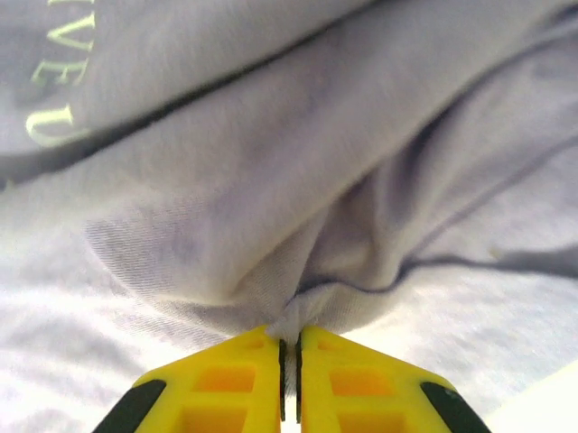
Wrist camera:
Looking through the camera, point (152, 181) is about 0.088 meters away.
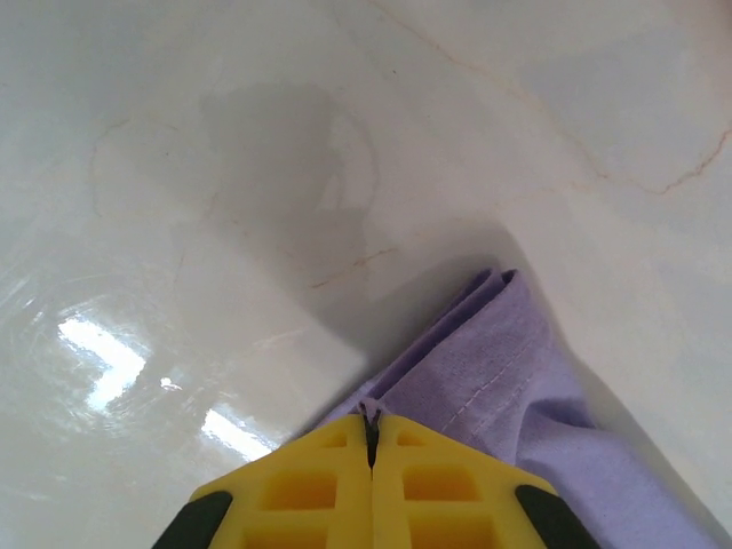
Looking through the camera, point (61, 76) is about 0.098 meters away.
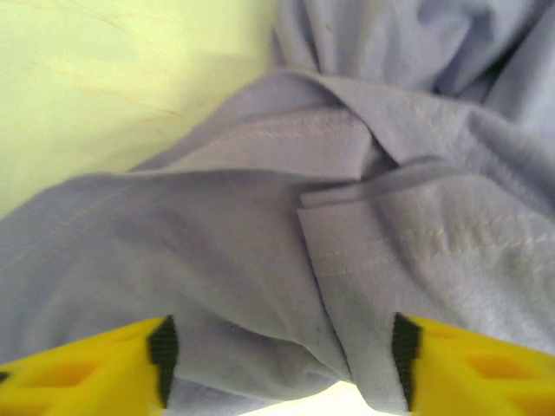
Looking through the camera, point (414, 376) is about 0.089 meters away.
